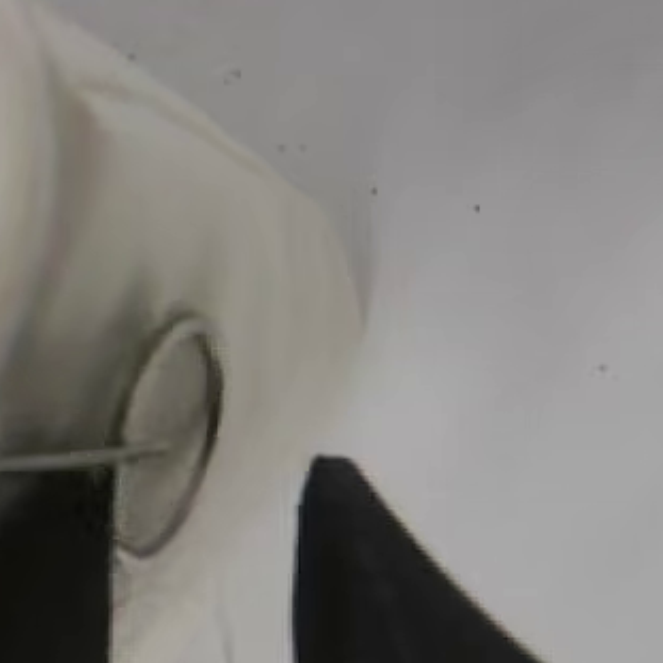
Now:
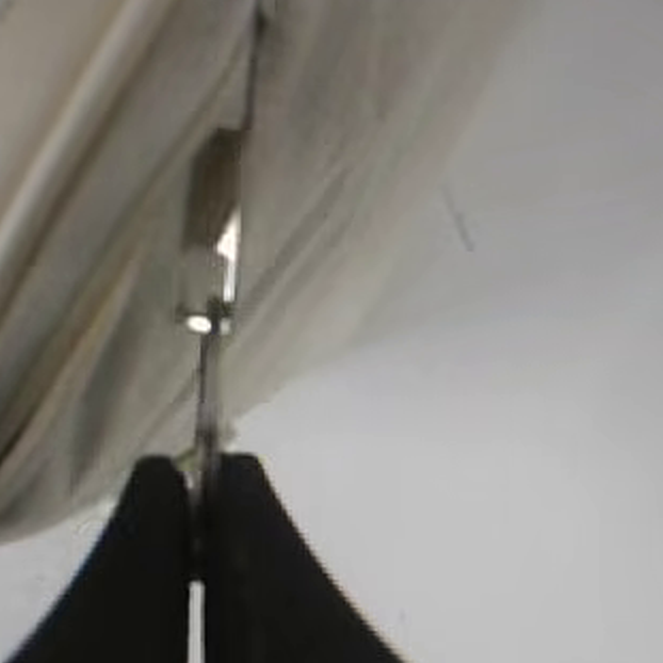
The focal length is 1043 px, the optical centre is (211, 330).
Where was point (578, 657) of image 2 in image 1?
out of view
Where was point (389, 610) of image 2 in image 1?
out of view
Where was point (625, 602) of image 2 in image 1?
out of view
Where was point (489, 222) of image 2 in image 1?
[260, 659]
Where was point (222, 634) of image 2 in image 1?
on the gripper
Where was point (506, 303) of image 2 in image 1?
out of view
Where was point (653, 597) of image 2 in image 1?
out of view
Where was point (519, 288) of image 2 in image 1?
out of view
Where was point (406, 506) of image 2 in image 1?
out of view
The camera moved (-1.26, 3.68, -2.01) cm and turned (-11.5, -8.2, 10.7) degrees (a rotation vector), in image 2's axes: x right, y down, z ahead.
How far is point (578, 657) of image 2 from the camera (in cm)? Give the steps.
Match in image 1: out of view, so can't triangulate
Estimated depth ≈ 21.4 cm
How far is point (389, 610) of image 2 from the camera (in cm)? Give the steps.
Match in image 1: out of view, so can't triangulate
Estimated depth ≈ 23.0 cm
